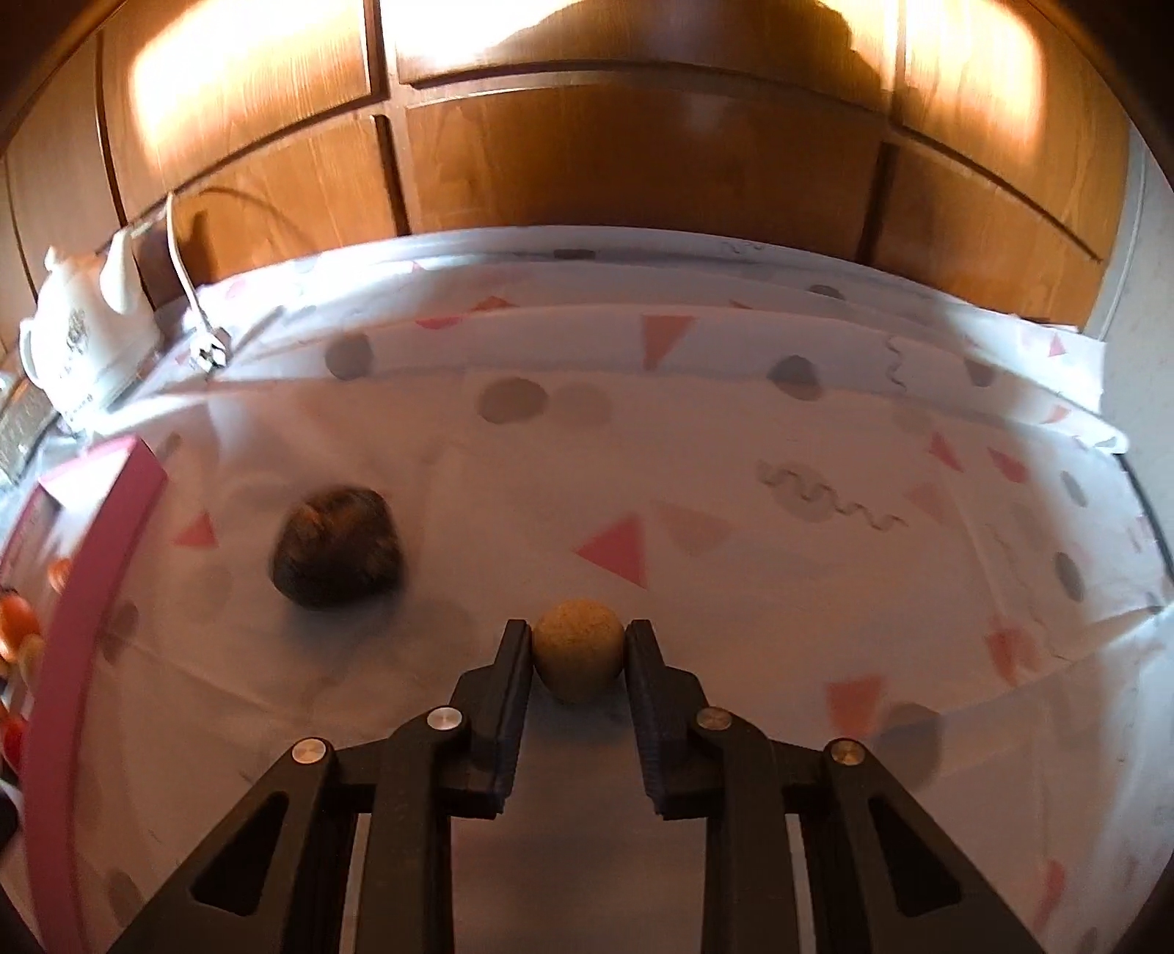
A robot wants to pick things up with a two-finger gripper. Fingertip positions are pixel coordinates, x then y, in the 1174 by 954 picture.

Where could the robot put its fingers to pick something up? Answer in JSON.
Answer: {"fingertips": [[333, 663], [350, 470]]}

